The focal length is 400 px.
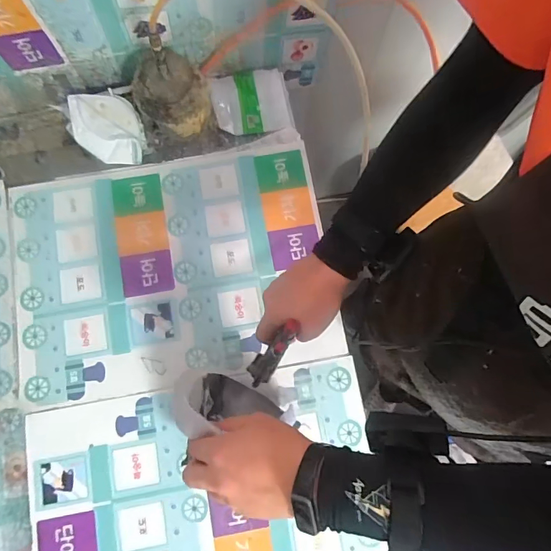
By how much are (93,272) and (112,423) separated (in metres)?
0.250

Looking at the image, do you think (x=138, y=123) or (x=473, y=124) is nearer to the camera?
(x=473, y=124)

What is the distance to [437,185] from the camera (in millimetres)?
438

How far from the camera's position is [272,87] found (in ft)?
2.512

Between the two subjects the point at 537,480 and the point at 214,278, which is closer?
the point at 537,480

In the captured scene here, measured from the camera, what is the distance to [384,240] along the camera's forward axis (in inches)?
17.71

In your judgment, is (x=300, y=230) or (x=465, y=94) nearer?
(x=465, y=94)

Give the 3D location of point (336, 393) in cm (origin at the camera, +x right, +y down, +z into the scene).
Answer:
(9.9, 19.2, 65.6)

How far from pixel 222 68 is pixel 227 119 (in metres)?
0.111

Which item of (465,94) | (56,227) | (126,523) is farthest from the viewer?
(56,227)

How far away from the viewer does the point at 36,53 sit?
0.649 m

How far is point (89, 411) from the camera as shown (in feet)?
2.121

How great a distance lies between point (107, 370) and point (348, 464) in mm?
472

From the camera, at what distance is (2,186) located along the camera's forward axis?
2.322 ft

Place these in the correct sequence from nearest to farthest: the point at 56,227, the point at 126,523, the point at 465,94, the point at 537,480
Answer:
the point at 537,480 → the point at 465,94 → the point at 126,523 → the point at 56,227

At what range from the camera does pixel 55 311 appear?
0.677 m

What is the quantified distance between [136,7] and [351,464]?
0.683 m

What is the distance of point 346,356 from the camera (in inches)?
26.41

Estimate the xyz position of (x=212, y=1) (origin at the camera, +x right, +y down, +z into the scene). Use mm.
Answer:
(-95, -415, 610)

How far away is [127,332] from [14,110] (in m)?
0.462

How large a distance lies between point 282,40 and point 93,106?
35.5 cm

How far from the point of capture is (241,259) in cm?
69.8

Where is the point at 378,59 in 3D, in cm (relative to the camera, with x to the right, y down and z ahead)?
(21.5, -45.2, 84.2)
